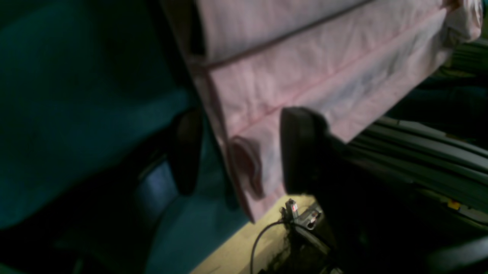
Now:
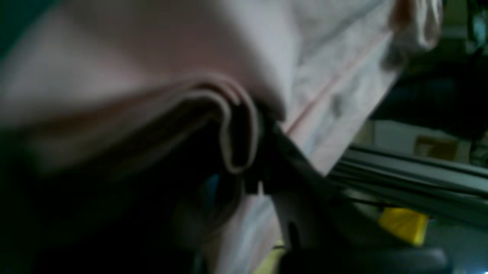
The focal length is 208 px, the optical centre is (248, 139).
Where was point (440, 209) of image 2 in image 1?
[461, 187]
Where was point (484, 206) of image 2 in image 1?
out of view
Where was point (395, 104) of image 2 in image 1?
[426, 106]
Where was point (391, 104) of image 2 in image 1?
[422, 105]
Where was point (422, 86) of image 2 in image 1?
[460, 91]
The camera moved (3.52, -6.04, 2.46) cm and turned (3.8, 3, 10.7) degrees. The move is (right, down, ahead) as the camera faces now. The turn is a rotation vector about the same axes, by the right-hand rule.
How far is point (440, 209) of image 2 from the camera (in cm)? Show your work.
In image 1: (461, 187)
Lens distortion: too large to triangulate
Depth by eye ≈ 26.6 cm
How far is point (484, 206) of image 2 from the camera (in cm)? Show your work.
In image 1: out of view, so can't triangulate
Depth by eye ≈ 23.6 cm
